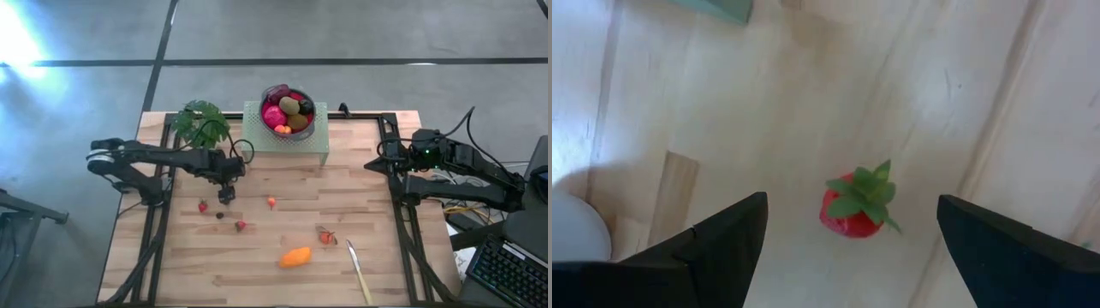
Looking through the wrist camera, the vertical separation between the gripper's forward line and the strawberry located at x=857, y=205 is 0.6 centimetres down.
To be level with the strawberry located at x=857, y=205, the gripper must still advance 1.0 centimetres.
